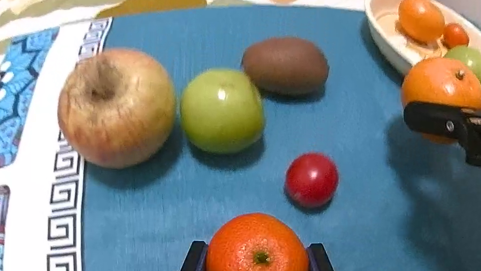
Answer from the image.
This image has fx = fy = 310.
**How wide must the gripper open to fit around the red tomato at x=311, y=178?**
around 1.2 in

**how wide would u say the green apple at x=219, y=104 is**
around 1.9 in

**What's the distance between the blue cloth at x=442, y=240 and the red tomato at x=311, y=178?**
around 4.3 in

